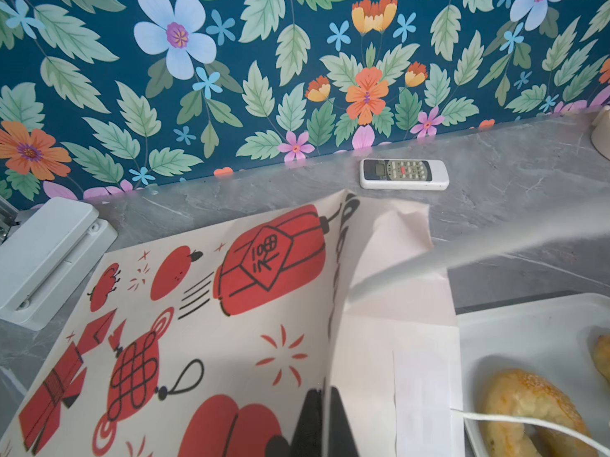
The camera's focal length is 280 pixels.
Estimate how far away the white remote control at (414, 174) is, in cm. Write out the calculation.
Real size ≈ 13.4 cm
Endpoints: (360, 173), (448, 175)
Size in the image = √((448 - 360)² + (175 - 173)²) = 88 px
Depth = focal length · real size / size in the image = 280 · 13.4 / 88 = 42.6 cm
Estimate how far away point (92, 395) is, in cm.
17.5
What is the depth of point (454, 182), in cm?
43.5
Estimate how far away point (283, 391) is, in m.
0.11
